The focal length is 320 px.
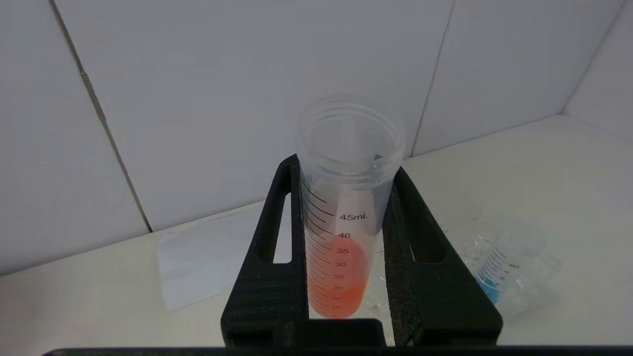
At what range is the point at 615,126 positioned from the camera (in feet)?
1.92

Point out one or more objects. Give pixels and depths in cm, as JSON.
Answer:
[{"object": "white sheet", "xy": [198, 262], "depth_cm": 35.3}]

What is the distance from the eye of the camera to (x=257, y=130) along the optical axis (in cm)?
37.0

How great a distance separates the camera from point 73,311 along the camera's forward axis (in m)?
0.31

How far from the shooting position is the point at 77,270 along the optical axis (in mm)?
343

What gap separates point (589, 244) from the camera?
1.287 ft

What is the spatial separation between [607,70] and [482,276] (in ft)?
1.85

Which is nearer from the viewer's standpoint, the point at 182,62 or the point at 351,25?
the point at 182,62

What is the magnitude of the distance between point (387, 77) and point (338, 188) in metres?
0.34

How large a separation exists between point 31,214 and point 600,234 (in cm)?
65.5

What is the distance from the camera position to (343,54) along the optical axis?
1.175 feet

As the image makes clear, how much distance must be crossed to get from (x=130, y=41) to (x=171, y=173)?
0.14 meters

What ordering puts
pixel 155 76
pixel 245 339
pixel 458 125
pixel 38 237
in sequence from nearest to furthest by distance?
pixel 245 339, pixel 155 76, pixel 38 237, pixel 458 125

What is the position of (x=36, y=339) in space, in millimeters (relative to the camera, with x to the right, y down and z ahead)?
(-252, 149, 289)

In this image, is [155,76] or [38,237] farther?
[38,237]

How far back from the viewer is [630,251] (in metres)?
0.39

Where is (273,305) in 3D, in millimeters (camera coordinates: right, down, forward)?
(-9, 28, 68)

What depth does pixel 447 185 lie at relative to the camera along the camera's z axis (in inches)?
18.50
